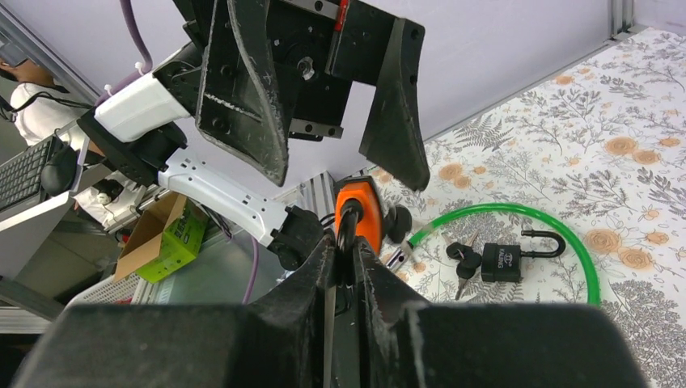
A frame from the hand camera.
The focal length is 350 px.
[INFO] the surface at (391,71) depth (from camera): 9.5 inches.
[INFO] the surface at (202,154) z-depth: 31.7 inches.
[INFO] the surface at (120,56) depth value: 25.8 inches.
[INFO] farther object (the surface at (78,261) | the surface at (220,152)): The surface at (78,261).
